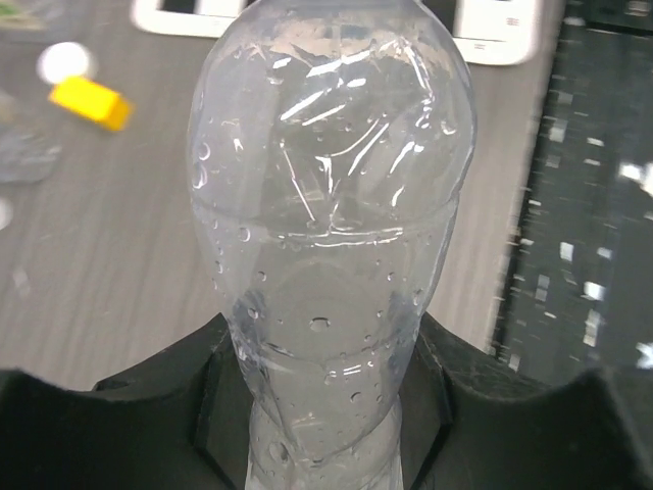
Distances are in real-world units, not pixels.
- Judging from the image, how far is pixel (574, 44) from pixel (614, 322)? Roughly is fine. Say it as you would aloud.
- twenty-two centimetres
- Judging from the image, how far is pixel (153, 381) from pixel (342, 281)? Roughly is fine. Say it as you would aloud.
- four centimetres
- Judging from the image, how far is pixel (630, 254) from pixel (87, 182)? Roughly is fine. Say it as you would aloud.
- forty-three centimetres
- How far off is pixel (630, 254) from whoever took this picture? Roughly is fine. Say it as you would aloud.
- thirty-two centimetres
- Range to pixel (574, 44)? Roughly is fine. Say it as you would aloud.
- thirty-five centimetres
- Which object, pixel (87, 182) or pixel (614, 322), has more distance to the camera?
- pixel (87, 182)
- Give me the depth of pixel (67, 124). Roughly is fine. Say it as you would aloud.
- thirty-eight centimetres
